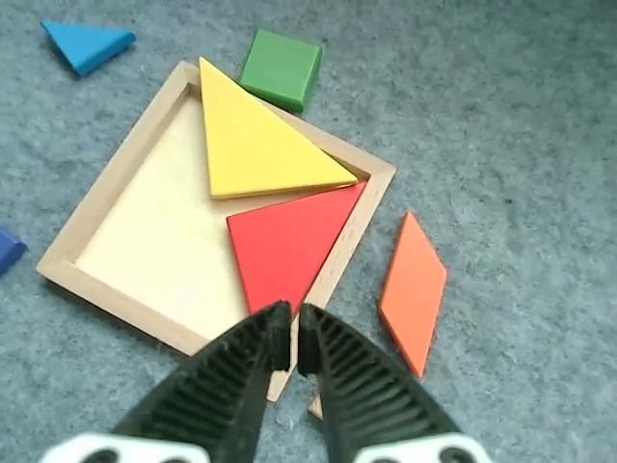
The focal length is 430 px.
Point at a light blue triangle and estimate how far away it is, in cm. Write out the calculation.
Pixel: (87, 45)
Edges: (82, 75), (89, 25)
Apparent size = √((89 − 82)² + (75 − 25)²) = 50 px
Physical size ≈ 2.6 cm
Distance from the camera = focal length × physical size ÷ apparent size = 430 × 2.6 ÷ 50 = 22.4 cm
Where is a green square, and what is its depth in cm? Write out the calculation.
Pixel: (280, 72)
Edges: (246, 58), (313, 81)
Apparent size = √((313 − 246)² + (81 − 58)²) = 71 px
Physical size ≈ 3.5 cm
Distance from the camera = focal length × physical size ÷ apparent size = 430 × 3.5 ÷ 71 = 21.2 cm
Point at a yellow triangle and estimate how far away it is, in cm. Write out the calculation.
Pixel: (257, 154)
Edges: (218, 197), (279, 118)
Apparent size = √((279 − 218)² + (197 − 118)²) = 100 px
Physical size ≈ 4.8 cm
Distance from the camera = focal length × physical size ÷ apparent size = 430 × 4.8 ÷ 100 = 20.6 cm
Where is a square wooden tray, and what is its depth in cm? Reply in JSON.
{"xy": [142, 250], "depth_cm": 19.9}
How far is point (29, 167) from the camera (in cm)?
21.0
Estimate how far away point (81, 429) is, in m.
0.181
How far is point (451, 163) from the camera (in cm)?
21.9
